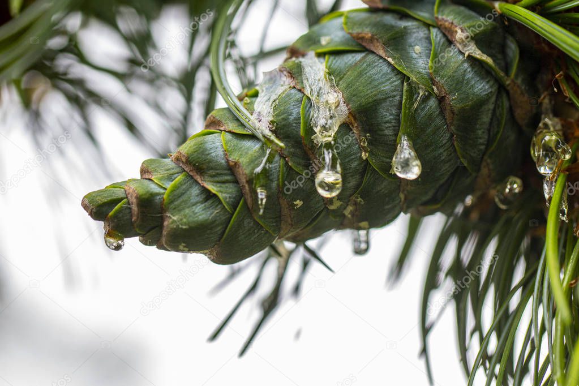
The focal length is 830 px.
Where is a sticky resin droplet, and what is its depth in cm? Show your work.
Pixel: (262, 180)
Edge pixels: (259, 214), (267, 148)
Size in the image = sqrt((267 - 259)**2 + (214 - 148)**2) = 66 px
Actual size ~ 1.4 cm
Distance from the camera = focal length * actual size / size in the image = 830 * 1.4 / 66 = 17.6 cm
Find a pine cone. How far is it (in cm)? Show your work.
Pixel: (339, 140)
Edge pixels: (106, 234), (517, 67)
Size in the image = sqrt((517 - 106)**2 + (234 - 67)**2) = 444 px
Actual size ~ 9.4 cm
Distance from the camera = focal length * actual size / size in the image = 830 * 9.4 / 444 = 17.6 cm
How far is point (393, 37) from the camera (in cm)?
18.0
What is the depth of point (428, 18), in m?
0.184
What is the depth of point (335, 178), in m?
0.169
